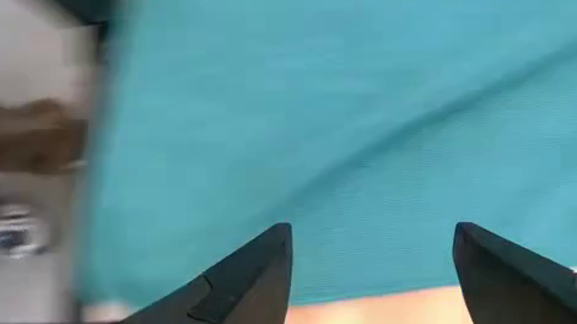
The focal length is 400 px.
- If the hand keeps moving straight where it points, how far until the fingertips are level with the cloth at [370, 97] (m)? No need to be exact.
- Roughly 0.14 meters
- In the camera's picture, would you move the gripper up or down to point at the cloth at [370, 97]?
- Up
